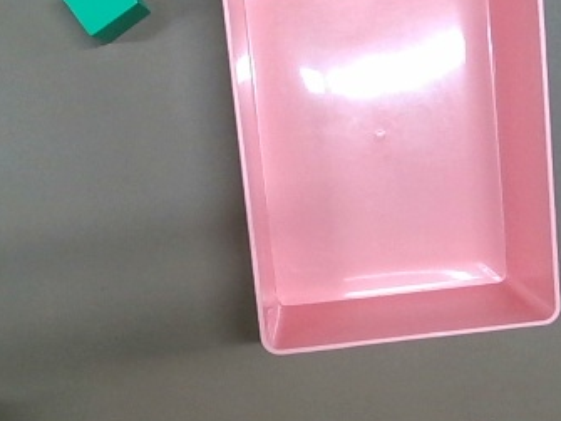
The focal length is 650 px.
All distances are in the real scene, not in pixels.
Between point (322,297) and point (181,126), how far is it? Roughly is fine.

About 0.20 metres.

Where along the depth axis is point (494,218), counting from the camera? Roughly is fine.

The camera is 0.60 metres from point (494,218).

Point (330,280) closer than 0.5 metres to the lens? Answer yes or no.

No

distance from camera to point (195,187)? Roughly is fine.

Approximately 0.60 metres.

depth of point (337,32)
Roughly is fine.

About 0.58 metres from the camera.

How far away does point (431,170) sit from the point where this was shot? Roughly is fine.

Somewhere near 0.59 metres.

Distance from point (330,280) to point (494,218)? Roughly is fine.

That's roughly 0.16 metres.

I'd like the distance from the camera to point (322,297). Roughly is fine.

About 0.61 metres.

